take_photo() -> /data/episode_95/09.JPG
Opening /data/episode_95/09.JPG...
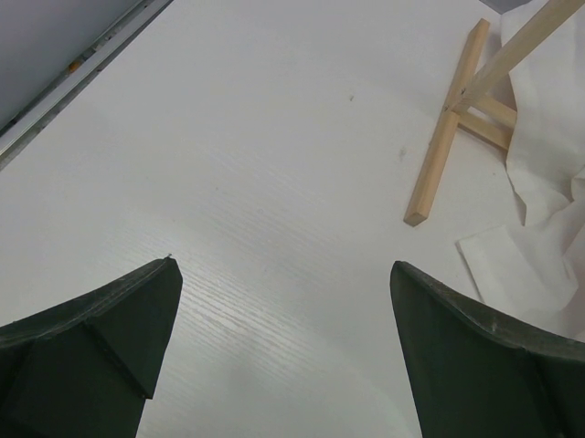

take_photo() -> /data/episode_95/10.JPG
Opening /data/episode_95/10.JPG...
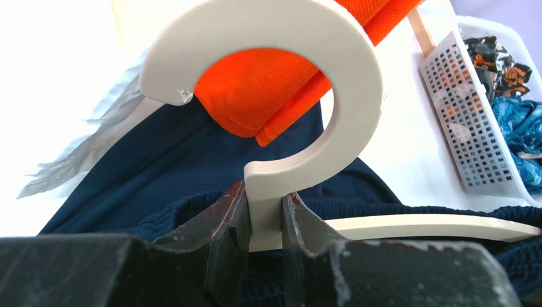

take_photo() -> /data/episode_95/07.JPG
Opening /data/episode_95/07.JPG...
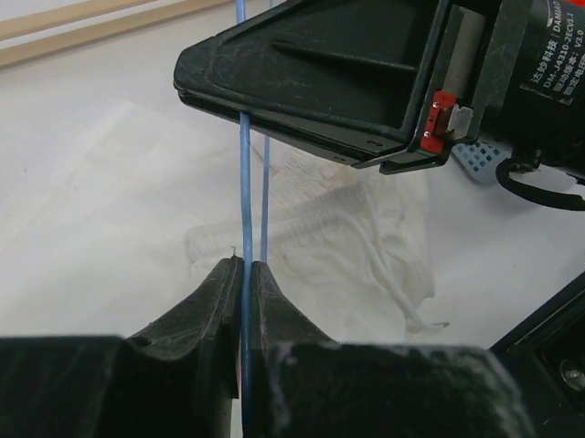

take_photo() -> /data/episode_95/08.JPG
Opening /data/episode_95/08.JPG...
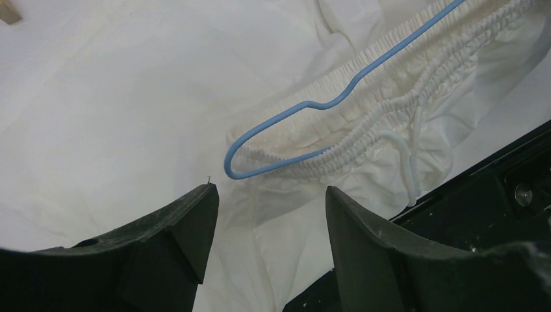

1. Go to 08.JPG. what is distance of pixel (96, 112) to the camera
256mm
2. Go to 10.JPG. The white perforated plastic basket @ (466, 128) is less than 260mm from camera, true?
nope
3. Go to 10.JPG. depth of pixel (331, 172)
115mm
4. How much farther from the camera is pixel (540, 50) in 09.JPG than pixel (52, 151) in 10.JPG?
229mm
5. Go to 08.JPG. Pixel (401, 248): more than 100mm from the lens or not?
nope
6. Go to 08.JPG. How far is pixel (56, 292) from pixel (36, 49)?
291mm
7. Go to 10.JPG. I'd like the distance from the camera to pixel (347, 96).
92mm
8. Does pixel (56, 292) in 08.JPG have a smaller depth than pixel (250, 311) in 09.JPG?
yep
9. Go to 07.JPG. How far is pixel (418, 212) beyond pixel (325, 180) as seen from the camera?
74mm
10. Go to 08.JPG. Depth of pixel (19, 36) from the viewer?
245mm
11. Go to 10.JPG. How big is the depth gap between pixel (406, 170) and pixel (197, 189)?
176mm
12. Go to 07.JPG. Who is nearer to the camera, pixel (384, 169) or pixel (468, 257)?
pixel (384, 169)
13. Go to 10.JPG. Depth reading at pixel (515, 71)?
549mm
